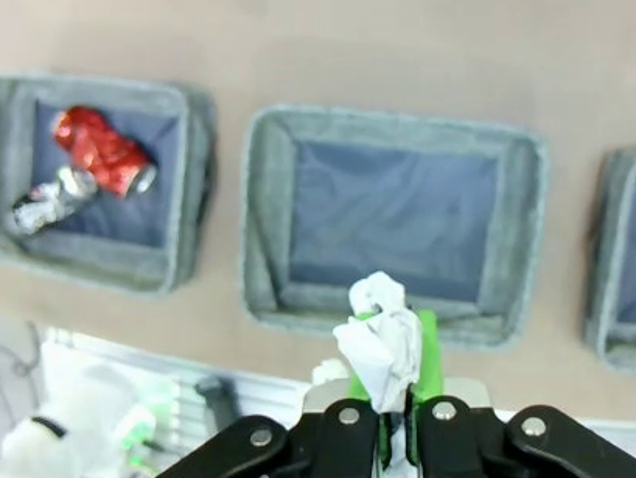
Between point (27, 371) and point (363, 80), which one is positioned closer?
point (363, 80)

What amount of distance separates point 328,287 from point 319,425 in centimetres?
51.6

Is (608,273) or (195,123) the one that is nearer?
(608,273)

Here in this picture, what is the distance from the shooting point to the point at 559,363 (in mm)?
604

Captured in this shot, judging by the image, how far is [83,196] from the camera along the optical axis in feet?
2.069

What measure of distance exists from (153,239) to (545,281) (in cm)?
44.9

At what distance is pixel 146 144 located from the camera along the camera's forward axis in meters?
0.636

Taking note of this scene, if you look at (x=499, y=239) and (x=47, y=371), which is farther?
(x=47, y=371)

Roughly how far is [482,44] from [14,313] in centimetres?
69.5

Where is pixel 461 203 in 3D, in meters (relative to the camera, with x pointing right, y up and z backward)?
(0.150, 0.037, -0.586)

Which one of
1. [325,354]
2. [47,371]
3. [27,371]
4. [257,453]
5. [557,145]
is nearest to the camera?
[257,453]

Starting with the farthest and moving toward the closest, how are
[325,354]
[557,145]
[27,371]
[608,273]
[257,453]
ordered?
[27,371] > [325,354] > [557,145] > [608,273] > [257,453]

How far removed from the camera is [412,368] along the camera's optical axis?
12.7 centimetres

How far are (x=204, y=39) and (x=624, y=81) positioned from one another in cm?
46.7

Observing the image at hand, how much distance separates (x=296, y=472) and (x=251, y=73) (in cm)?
55.5

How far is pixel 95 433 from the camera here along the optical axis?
75.1cm

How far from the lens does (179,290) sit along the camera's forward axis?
2.194ft

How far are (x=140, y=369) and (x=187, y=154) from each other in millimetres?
437

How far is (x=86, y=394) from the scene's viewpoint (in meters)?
0.802

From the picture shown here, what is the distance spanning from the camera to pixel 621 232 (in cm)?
48.6

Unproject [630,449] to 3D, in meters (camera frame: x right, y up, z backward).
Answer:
(0.465, -0.328, -0.736)

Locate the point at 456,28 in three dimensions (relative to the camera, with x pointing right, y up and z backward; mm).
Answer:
(143, 220, -559)

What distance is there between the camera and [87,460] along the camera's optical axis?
2.376 feet
